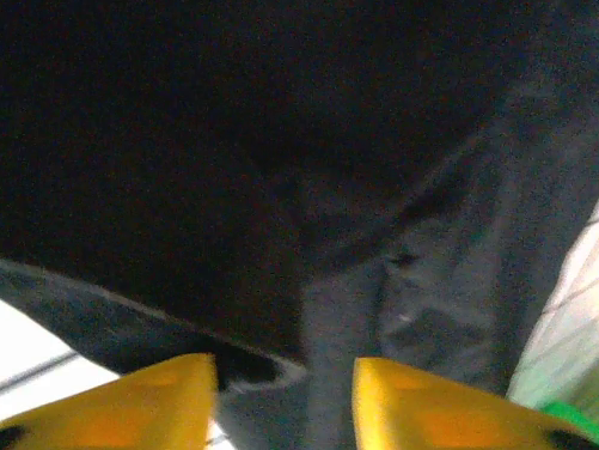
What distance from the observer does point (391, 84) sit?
0.382 feet

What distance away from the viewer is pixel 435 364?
0.264 metres

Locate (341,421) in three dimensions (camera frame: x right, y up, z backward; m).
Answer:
(0.022, -0.103, -0.251)

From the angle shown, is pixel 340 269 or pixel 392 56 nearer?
pixel 392 56

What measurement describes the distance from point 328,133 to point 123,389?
0.239ft

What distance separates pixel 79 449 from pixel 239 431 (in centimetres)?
15.6

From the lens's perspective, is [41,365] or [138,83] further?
[41,365]

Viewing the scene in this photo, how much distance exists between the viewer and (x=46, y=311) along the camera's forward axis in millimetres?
112

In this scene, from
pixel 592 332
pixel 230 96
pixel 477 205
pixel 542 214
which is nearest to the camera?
pixel 230 96

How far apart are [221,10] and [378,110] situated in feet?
0.153

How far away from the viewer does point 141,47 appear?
0.088 meters

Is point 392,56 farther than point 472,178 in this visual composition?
No

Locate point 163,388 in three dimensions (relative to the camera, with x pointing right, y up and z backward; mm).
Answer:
(-22, -26, -76)

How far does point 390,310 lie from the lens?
0.191 m

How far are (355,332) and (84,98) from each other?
0.149 meters

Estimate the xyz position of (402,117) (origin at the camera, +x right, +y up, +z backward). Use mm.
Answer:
(26, 27, -121)

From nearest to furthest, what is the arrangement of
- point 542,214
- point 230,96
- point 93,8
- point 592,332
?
point 93,8, point 230,96, point 542,214, point 592,332

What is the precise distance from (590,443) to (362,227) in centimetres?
7.5

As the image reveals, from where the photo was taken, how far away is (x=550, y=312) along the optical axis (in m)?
0.378

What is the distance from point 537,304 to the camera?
319mm

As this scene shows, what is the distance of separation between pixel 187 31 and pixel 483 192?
0.102 m

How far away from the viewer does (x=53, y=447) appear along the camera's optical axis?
6.0cm

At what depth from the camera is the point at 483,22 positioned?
11.4 cm
